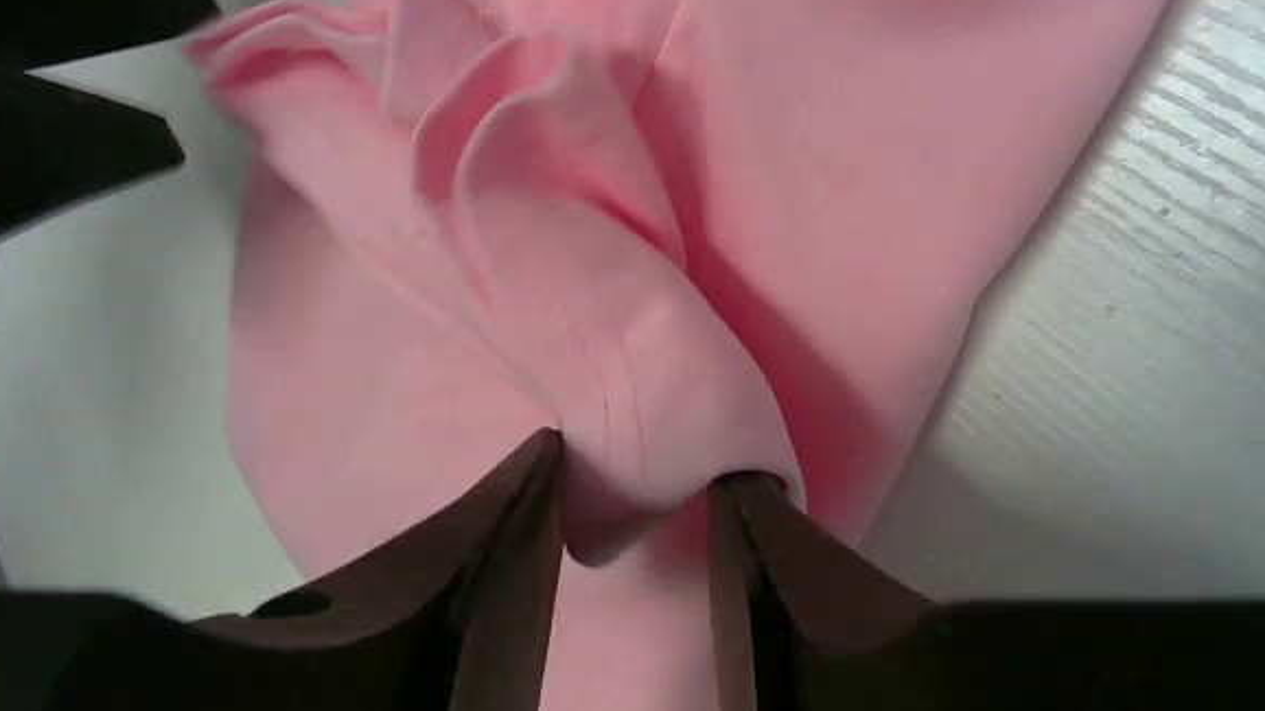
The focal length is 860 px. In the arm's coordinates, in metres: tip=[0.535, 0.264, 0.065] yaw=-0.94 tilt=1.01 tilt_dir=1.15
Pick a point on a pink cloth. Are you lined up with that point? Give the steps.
Pink cloth: at (679, 121)
Going straight down, the gripper lands at: (636, 447)
Offset right in the picture ~ -0.005 m, after correcting for the viewing angle (in raw pixels, the point is right of the landing spot)
Offset up in the picture ~ 0.059 m
Picture right, in the arm's axes = (cos(yaw), sin(yaw)) = (cos(-0.94), sin(-0.94)) = (0.590, -0.808)
Picture up, in the arm's axes = (-sin(yaw), cos(yaw)) = (0.808, 0.590)
Move = offset right * picture right + offset up * picture up = -0.005 * (0.590, -0.808) + 0.059 * (0.808, 0.590) = (0.045, 0.039) m
Target = tip + move = (0.535, 0.264) + (0.045, 0.039) = (0.580, 0.303) m
Distance to move = sqrt(0.045**2 + 0.039**2) = 0.060 m
Lined up (within 0.02 m)? 0.060 >= 0.02, so no
